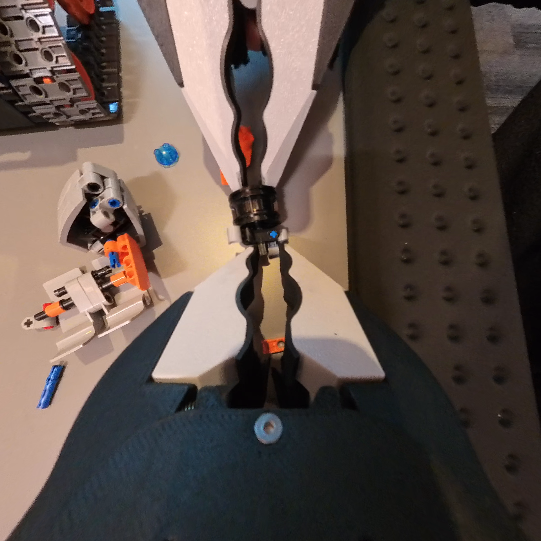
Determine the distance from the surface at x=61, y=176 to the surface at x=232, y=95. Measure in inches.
5.5 in
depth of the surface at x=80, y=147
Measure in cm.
16.6 cm
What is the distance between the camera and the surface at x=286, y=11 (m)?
0.090 m
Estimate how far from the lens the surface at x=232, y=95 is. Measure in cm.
11.5 cm
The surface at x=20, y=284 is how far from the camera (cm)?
14.8 cm
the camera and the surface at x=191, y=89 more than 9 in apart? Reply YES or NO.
NO
